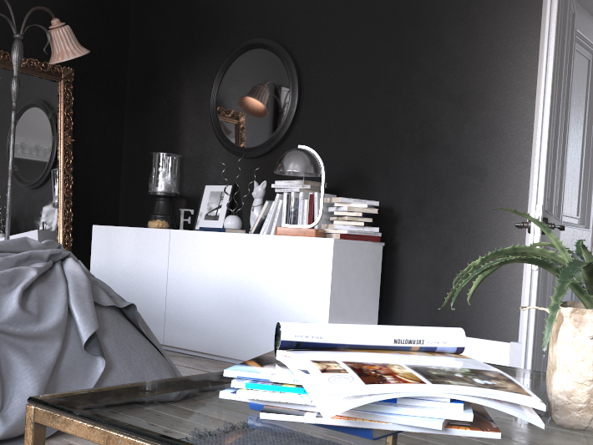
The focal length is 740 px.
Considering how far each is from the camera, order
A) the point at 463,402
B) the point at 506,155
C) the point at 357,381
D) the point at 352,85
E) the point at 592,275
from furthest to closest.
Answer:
the point at 352,85 > the point at 506,155 > the point at 592,275 > the point at 463,402 > the point at 357,381

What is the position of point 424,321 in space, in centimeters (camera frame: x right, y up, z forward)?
(83, -64, 476)

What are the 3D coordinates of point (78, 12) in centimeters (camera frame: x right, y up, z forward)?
(-185, 178, 646)

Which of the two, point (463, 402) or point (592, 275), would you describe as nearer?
point (463, 402)

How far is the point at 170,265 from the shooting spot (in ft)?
17.6

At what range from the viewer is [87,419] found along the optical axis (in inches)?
41.4

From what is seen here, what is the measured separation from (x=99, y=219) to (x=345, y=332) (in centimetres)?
580

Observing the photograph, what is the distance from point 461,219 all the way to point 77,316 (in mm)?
2503

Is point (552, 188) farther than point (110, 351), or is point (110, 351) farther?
point (552, 188)

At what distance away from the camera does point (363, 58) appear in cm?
521

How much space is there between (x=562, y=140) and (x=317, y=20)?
218 centimetres

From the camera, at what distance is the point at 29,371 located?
2.92 m

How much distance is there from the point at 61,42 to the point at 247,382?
16.5 ft

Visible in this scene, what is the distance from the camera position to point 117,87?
6.78 metres

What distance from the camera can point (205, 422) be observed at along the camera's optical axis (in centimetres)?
105

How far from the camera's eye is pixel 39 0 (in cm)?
618

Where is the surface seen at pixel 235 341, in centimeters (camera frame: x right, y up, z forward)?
(-40, -79, 491)

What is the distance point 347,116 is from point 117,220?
262 centimetres

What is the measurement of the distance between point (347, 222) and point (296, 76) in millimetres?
1373

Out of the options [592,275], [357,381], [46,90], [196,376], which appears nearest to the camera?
[357,381]

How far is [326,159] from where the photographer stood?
17.6 feet

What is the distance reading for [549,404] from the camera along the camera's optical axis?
1.17 meters

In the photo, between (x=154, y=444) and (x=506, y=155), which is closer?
(x=154, y=444)
